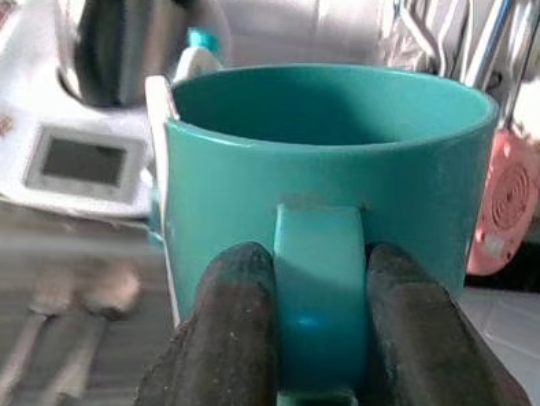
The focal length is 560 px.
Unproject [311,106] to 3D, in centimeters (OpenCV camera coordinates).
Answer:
(1.3, -3.0, 17.5)

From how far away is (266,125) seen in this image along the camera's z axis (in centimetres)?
17.5

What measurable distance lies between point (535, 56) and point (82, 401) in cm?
81.7

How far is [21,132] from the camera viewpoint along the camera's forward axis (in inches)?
25.16

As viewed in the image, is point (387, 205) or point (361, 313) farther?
point (387, 205)

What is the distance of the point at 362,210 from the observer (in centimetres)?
9.8

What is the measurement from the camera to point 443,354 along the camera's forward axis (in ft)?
0.209

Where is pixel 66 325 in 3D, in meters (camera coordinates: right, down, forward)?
(-0.149, 0.090, 0.398)

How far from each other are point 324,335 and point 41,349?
13.35 inches

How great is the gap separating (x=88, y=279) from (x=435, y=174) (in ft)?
1.394

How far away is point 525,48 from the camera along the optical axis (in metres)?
0.860

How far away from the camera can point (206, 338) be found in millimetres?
66

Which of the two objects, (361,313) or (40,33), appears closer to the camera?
(361,313)

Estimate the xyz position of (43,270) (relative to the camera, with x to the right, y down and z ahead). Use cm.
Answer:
(-19.9, 5.9, 47.8)

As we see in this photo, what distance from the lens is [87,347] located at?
0.375 m

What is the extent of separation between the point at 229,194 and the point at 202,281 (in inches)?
0.98

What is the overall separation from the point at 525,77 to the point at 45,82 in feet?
2.225

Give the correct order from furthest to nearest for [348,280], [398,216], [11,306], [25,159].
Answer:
[25,159]
[11,306]
[398,216]
[348,280]

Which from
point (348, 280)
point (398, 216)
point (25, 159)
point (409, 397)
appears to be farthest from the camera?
point (25, 159)

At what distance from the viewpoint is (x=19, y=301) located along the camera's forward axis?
1.377 feet

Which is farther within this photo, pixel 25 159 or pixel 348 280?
pixel 25 159

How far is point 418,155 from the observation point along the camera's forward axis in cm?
9.9

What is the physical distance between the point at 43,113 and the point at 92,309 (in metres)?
0.329
